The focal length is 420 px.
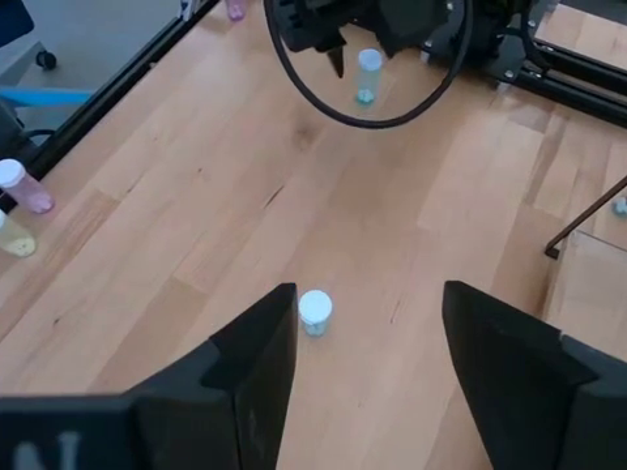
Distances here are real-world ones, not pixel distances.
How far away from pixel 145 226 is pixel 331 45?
25.7 cm

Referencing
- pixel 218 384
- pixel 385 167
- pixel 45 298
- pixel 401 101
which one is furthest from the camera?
pixel 401 101

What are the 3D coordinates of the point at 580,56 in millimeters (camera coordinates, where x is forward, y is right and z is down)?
(518, 346, -231)

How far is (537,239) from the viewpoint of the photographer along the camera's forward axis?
0.430m

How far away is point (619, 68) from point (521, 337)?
60.5cm

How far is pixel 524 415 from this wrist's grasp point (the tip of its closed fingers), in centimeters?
4.5

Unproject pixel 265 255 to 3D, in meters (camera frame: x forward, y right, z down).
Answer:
(0.426, -0.047, 0.020)

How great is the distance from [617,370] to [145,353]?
0.387 m

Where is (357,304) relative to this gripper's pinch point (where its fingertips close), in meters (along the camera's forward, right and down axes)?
(0.293, 0.026, 0.049)

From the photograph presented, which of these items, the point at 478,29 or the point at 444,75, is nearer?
the point at 478,29

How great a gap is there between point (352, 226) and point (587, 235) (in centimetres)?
22.6

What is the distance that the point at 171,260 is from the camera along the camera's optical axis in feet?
1.390

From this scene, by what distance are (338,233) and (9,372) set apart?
32.1 cm

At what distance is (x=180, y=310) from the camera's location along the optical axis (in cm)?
40.1

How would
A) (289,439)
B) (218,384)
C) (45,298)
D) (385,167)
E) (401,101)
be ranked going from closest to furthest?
(218,384) < (289,439) < (45,298) < (385,167) < (401,101)

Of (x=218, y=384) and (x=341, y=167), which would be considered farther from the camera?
(x=341, y=167)

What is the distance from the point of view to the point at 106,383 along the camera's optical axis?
37.3 cm

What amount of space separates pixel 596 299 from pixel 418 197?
0.193m

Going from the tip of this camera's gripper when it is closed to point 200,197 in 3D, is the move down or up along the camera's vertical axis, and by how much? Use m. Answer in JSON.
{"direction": "up", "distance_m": 0.057}

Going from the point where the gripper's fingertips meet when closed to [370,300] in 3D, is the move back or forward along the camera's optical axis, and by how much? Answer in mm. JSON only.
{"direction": "forward", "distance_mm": 294}

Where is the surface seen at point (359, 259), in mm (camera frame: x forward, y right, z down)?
(423, 47, 24)

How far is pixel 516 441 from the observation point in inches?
2.94

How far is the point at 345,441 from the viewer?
349 mm

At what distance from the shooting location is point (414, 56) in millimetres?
548

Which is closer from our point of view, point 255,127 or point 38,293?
point 38,293

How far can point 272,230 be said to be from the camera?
43.7cm

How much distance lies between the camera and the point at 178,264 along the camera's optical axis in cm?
42.1
